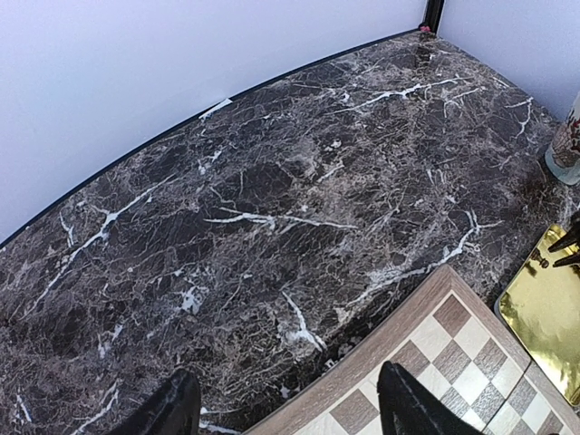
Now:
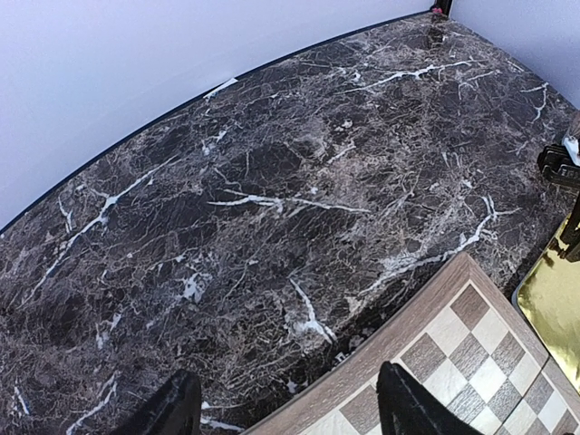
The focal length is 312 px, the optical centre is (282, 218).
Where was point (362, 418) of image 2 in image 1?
[350, 420]
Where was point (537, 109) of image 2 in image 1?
[521, 123]
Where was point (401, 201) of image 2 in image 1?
[386, 217]
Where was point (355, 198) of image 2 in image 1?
[343, 214]
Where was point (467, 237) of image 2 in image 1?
[450, 250]
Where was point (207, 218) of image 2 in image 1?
[204, 235]
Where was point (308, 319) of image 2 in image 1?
[299, 329]
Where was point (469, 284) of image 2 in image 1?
[451, 294]
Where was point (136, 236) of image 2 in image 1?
[136, 252]
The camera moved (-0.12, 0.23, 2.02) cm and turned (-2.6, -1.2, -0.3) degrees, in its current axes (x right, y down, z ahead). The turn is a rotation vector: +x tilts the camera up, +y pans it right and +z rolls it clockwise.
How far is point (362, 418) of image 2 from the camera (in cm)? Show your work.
Match in image 1: (350, 420)
Lens distortion: too large to triangulate
Depth ~ 19.4 cm
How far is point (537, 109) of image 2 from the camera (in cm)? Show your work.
Match in image 1: (521, 123)
Lens distortion: too large to triangulate
Depth ~ 37.8 cm
